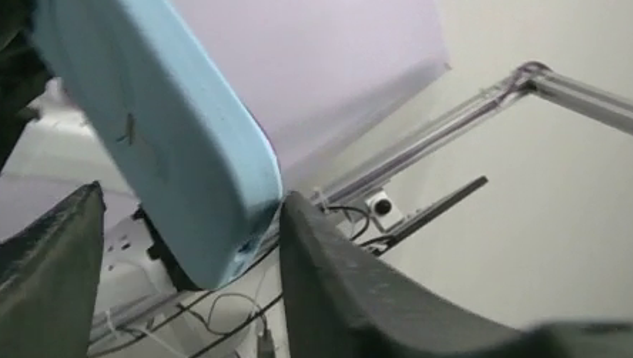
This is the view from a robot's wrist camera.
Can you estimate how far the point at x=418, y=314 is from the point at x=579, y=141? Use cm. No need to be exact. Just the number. 143
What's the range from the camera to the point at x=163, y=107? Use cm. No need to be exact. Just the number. 14
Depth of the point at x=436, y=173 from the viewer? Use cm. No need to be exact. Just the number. 126
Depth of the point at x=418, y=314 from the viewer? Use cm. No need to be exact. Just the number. 8
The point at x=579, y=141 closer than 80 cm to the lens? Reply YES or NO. NO
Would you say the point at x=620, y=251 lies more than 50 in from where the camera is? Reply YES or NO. YES
